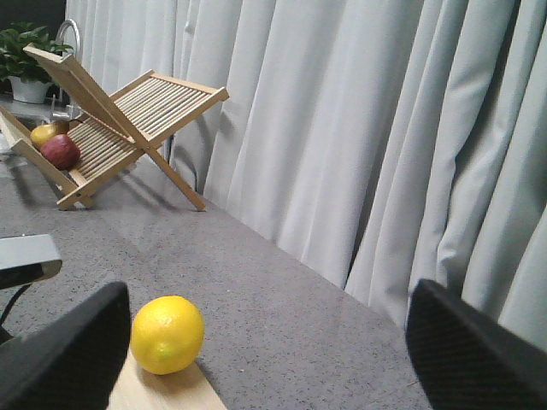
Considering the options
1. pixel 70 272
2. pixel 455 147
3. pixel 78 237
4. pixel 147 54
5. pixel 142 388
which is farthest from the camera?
pixel 147 54

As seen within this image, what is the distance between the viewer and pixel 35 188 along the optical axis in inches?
33.28

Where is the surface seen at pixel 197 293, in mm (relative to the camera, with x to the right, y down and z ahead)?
(-109, 134, 574)

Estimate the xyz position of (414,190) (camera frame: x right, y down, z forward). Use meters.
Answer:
(0.192, -0.007, 0.582)

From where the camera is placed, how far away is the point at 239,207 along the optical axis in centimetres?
91.1

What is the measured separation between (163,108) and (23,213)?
1.155 feet

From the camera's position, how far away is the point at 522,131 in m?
0.46

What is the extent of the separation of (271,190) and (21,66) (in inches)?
56.14

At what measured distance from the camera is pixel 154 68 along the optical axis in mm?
1221

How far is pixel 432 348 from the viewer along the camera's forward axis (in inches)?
4.02

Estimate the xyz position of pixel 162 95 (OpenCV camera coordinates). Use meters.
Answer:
(-0.265, -0.235, 0.980)

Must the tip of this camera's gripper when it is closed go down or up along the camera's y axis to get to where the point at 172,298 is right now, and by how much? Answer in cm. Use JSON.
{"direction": "down", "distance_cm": 6.3}

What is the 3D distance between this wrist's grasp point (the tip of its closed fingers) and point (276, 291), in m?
0.52

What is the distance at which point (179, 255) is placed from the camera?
2.223 ft

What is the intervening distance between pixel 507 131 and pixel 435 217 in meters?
0.13

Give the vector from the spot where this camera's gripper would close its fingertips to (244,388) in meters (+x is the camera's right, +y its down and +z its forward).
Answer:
(-0.033, 0.157, 0.297)

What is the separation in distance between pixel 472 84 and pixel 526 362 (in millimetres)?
506

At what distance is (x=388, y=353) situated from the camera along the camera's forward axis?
533mm

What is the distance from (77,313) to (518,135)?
0.49 m

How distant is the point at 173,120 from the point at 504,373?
83.3cm

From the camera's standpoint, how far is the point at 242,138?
35.72 inches

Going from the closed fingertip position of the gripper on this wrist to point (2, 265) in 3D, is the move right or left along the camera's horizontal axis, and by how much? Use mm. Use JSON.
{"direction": "left", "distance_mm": 158}

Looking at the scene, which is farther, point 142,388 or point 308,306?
point 308,306

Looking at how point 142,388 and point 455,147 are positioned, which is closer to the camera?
point 142,388

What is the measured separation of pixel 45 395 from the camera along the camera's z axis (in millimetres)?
74

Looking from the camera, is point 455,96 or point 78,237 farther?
point 78,237

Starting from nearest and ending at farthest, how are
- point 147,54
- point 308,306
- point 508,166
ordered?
1. point 508,166
2. point 308,306
3. point 147,54
